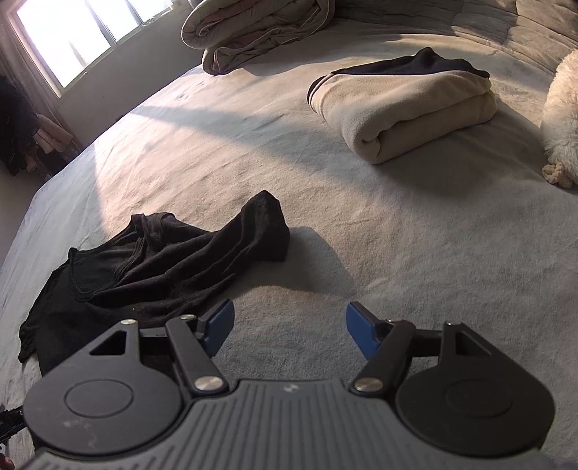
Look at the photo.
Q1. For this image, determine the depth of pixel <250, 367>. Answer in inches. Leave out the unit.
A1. 6.9

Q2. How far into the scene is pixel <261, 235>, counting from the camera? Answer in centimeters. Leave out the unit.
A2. 22.4

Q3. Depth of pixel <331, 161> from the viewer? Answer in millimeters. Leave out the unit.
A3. 280

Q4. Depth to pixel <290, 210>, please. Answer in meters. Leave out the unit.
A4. 0.257

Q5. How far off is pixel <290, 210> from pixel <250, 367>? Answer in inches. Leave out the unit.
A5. 5.7

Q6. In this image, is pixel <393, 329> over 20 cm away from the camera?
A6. No

